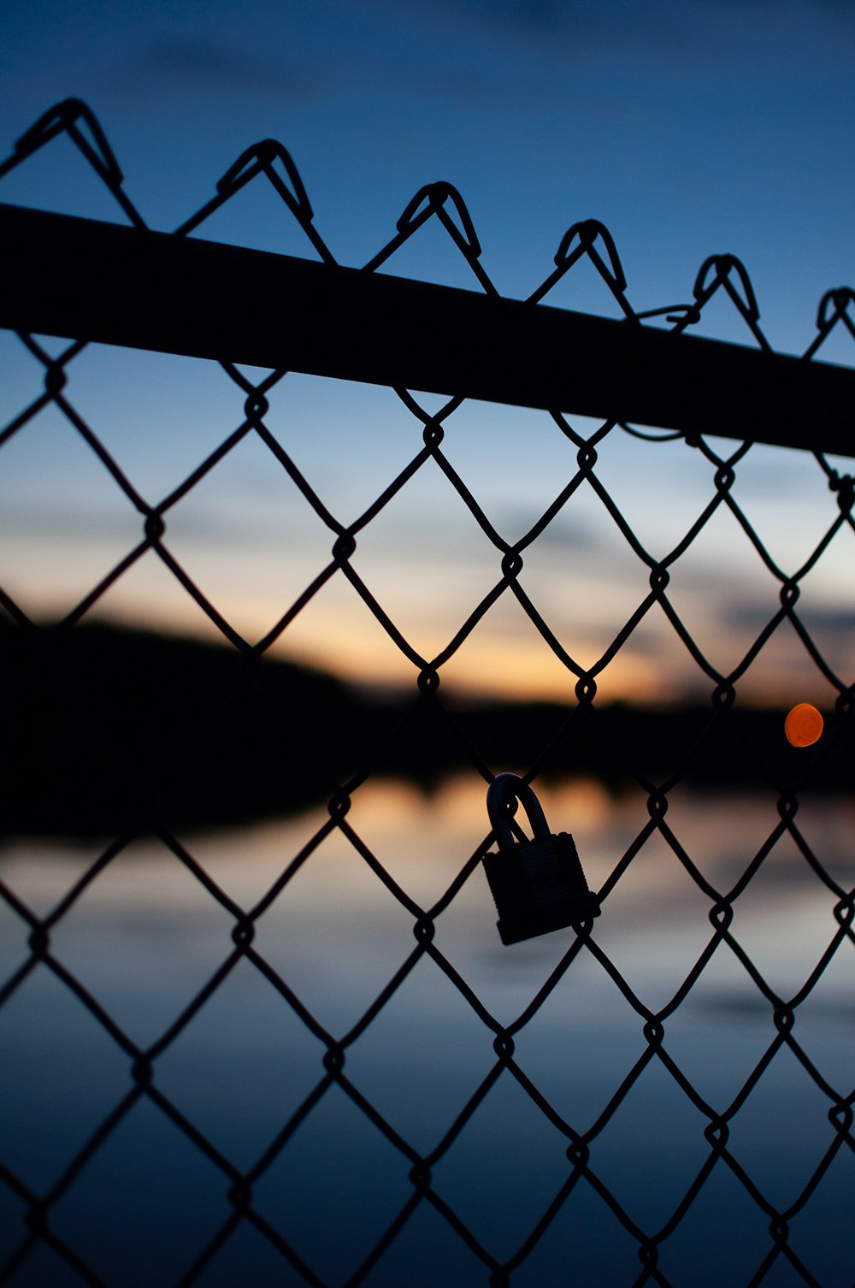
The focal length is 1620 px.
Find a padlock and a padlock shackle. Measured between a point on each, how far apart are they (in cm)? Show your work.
Padlock: at (532, 868), depth ~ 55.8 cm
Padlock shackle: at (504, 811), depth ~ 58.1 cm
Difference in the image plane ~ 1.9 cm
Depth difference = 58.1 - 55.8 = 2.3 cm
Total distance = sqrt(difference in the image plane**2 + depth difference**2) = sqrt(1.9**2 + 2.3**2) = 3.0 cm
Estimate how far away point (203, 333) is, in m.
0.527
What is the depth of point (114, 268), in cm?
50.9
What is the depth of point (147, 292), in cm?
51.4
